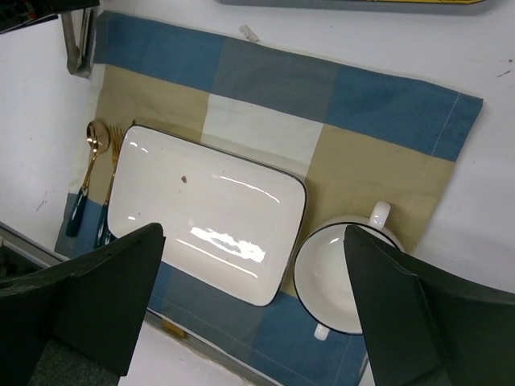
Which is nearer the gripper: the plate at (228, 209), or the fork at (102, 231)?
Options: the plate | the fork
-> the plate
Tell me the along-axis distance from the gripper's tips to the spoon at (97, 133).
Options: 25.9cm | 37.9cm
-> 25.9cm
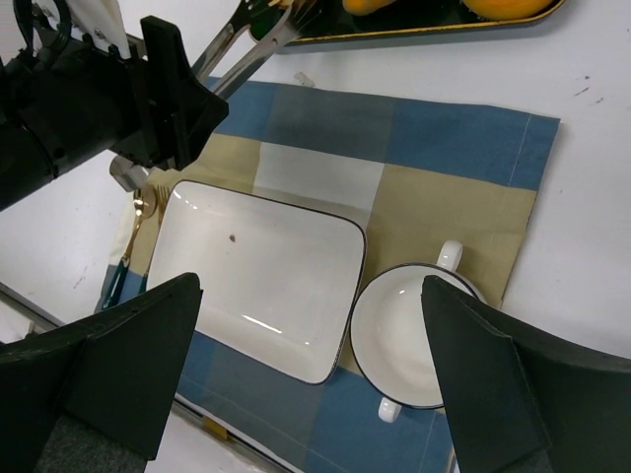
Which is nearer the gripper: the plate at (277, 265), or the tray at (406, 19)?
Options: the tray | the plate
-> the plate
